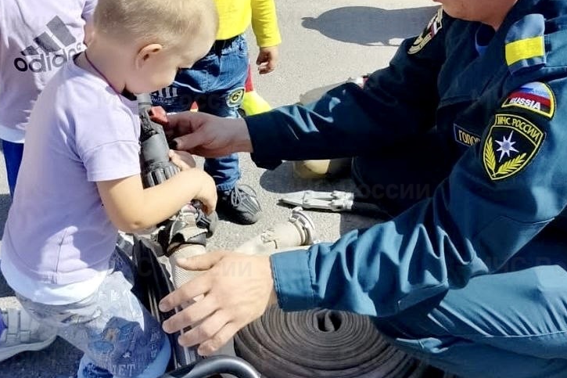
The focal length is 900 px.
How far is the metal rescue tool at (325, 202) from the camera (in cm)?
296.1
